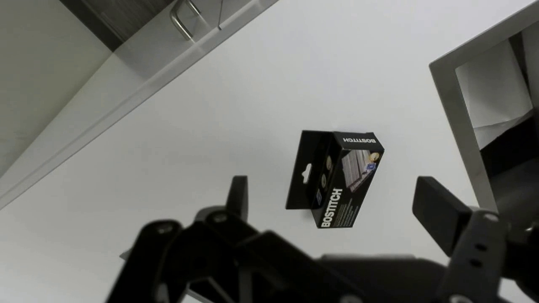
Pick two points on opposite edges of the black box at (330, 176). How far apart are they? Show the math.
Actual size ≈ 7.7 cm
Edge pixels: (294, 168), (369, 185)
Size in pixels = √((369 − 294)² + (185 − 168)²) = 77 px
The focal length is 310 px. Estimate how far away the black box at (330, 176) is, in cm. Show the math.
Depth = focal length × actual size / size in pixels = 310 × 7.7 / 77 = 31.0 cm
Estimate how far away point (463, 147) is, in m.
0.332
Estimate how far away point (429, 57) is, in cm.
26.6
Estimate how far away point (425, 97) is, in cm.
29.0
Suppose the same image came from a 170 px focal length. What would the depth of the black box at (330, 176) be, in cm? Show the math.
Depth = focal length × actual size / size in pixels = 170 × 7.7 / 77 = 17.0 cm
